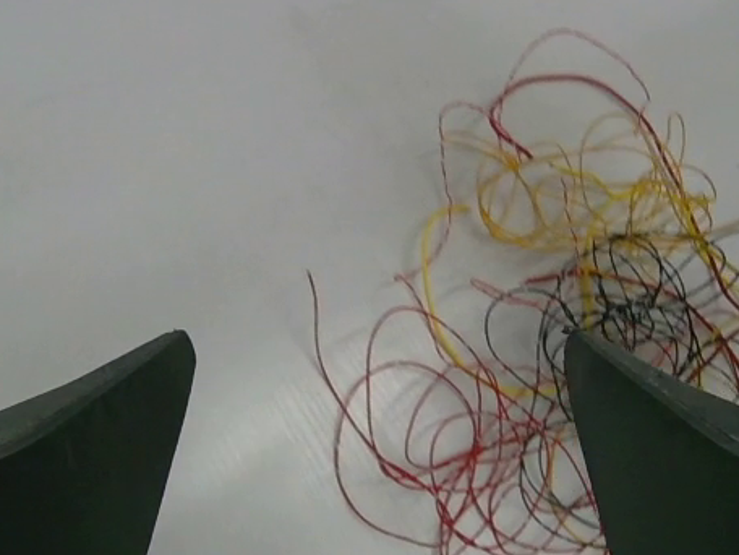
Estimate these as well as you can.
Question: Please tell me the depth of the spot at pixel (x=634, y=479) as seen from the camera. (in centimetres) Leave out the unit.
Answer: 10.8

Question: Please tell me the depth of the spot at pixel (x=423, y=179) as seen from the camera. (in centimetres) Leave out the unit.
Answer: 45.2

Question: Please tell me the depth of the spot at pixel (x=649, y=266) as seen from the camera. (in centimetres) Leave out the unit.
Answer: 48.4

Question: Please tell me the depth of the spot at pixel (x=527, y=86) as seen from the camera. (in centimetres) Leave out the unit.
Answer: 50.8

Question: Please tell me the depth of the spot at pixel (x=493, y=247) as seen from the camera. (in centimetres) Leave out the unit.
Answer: 45.0

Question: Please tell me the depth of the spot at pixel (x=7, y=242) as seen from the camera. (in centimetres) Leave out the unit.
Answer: 35.9

